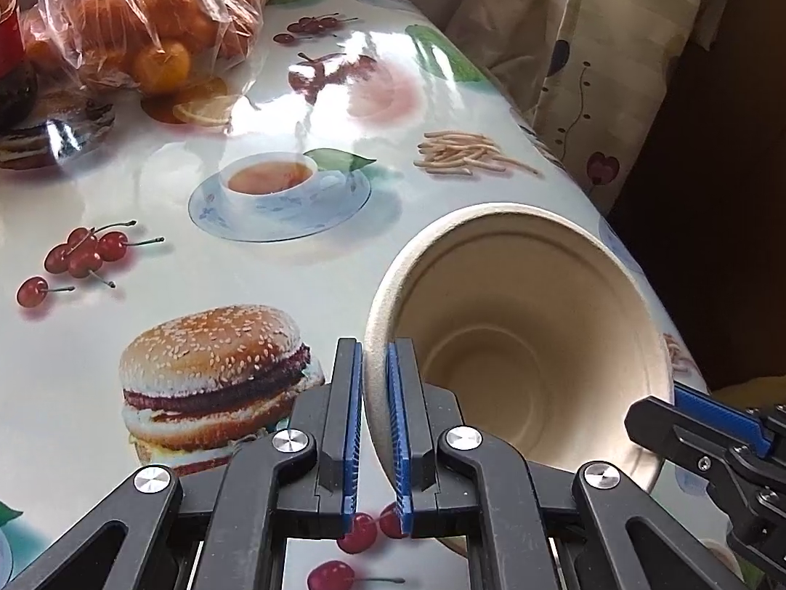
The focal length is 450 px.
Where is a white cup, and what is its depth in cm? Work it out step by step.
Pixel: (318, 185)
Opposite edges: (221, 183), (344, 183)
Apparent span = 344 − 221 = 123 px
True span ≈ 7.5 cm
Depth = focal length × true span / apparent span = 450 × 7.5 / 123 = 27.4 cm
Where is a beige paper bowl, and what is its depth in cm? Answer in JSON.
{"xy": [519, 313], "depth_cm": 18.0}
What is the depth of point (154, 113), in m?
0.27
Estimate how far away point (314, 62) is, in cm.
34.8
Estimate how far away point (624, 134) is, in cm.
45.2
